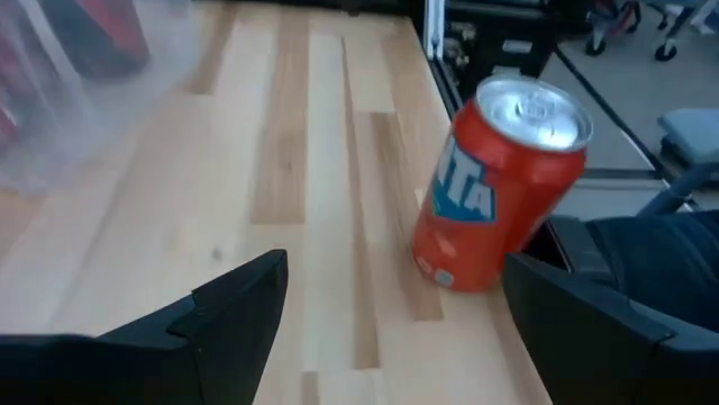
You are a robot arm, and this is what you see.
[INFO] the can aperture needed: 6.3 centimeters
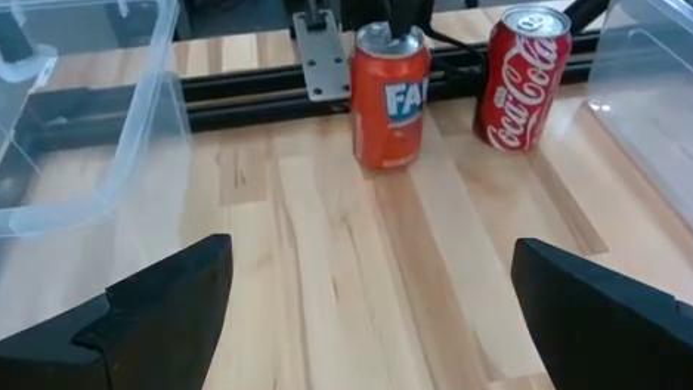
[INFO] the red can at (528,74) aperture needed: 6.1 centimeters
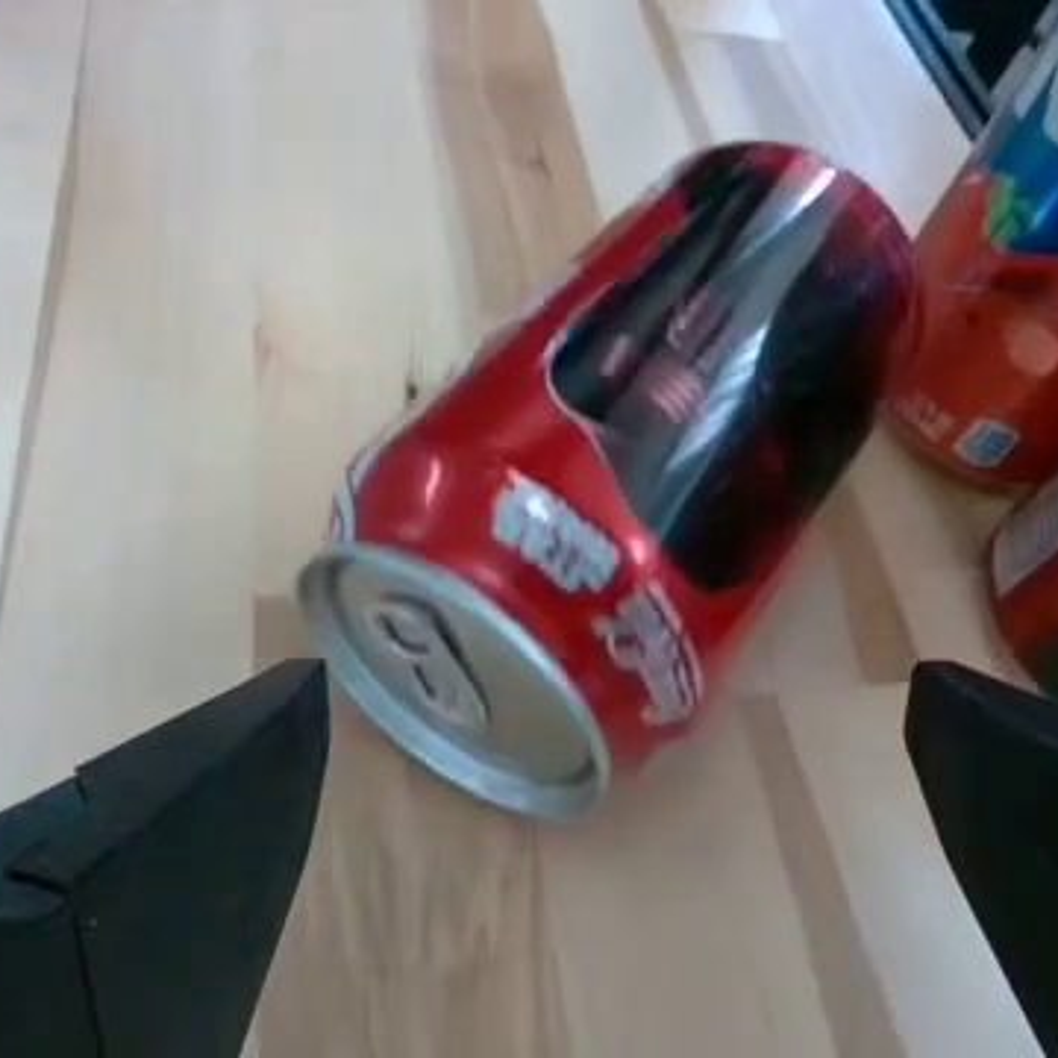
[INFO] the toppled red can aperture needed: 5.7 centimeters
